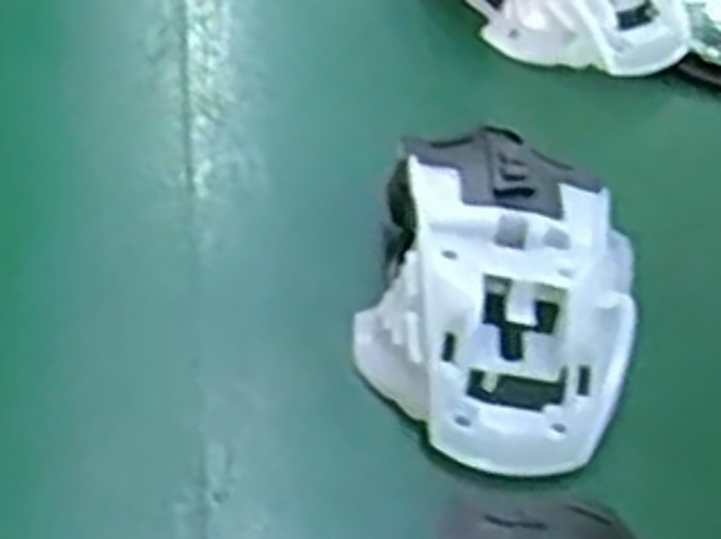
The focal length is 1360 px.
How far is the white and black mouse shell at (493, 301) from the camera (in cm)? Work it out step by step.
Endpoints: (497, 128), (497, 477)
Physical size ~ 8.8 cm
Size in pixels = 477 - 128 = 349 px
Distance = focal length * physical size / size in pixels = 1360 * 8.8 / 349 = 34.3 cm
